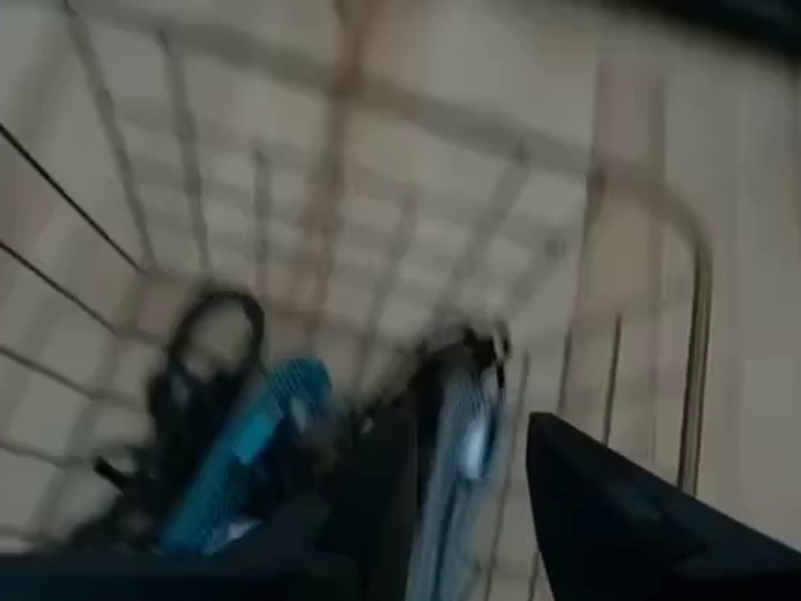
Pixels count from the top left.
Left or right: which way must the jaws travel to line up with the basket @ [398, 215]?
Left.
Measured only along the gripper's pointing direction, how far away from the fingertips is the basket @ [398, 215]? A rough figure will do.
Around 21 cm.
